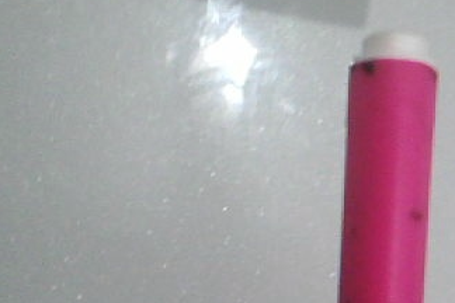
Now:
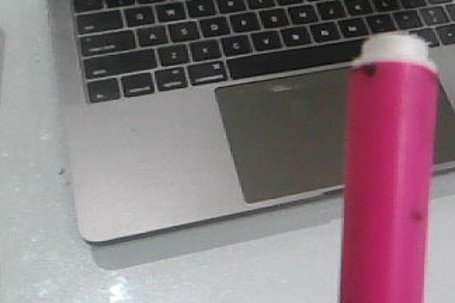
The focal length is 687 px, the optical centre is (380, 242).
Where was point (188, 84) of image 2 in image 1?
out of view
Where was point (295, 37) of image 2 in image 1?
out of view
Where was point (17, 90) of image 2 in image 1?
out of view
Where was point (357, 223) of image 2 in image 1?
moved
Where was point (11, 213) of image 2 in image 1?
out of view
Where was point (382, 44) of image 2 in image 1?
moved
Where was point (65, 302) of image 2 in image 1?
out of view
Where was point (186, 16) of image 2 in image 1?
out of view
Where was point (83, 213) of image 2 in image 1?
out of view
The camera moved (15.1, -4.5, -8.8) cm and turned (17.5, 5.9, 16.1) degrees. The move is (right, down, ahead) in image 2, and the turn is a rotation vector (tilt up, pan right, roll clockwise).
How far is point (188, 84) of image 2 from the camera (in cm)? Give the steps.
Same point in image 1: out of view, so can't triangulate
Estimated depth ≈ 40.9 cm
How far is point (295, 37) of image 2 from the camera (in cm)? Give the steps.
Same point in image 1: out of view, so can't triangulate
Estimated depth ≈ 43.6 cm
